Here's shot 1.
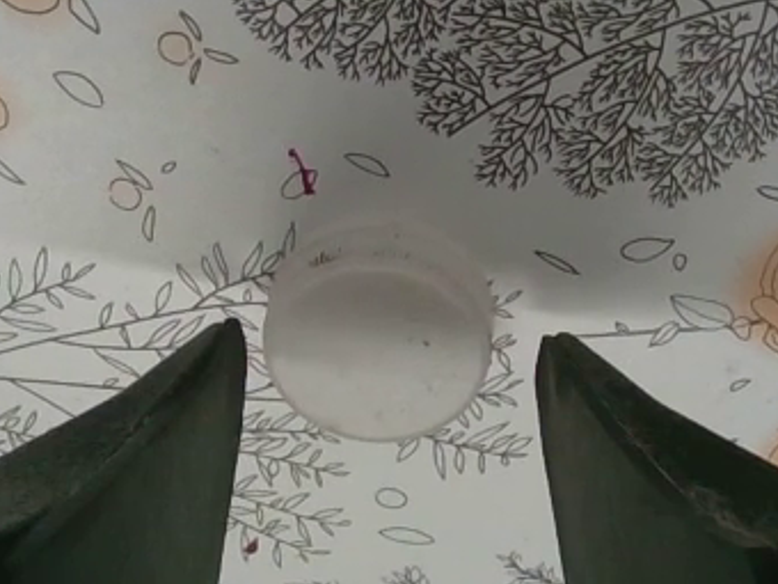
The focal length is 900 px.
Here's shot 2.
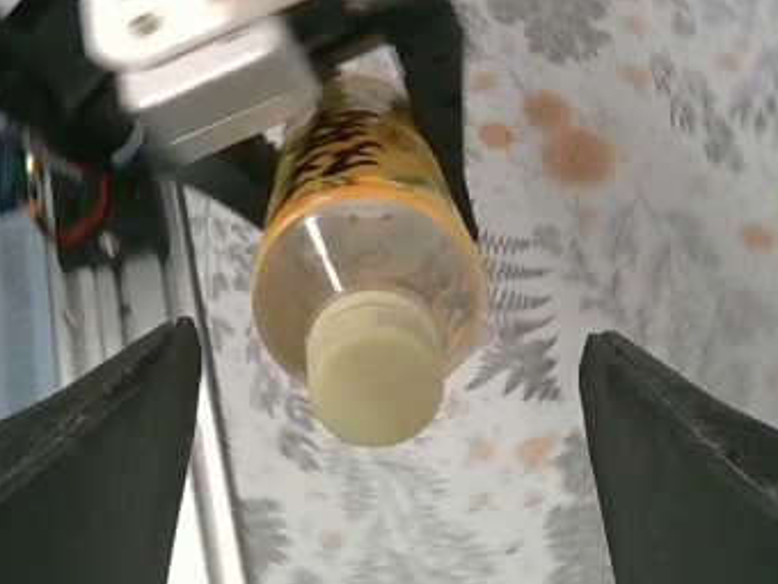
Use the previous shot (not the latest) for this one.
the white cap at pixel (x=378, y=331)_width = 0.04 m
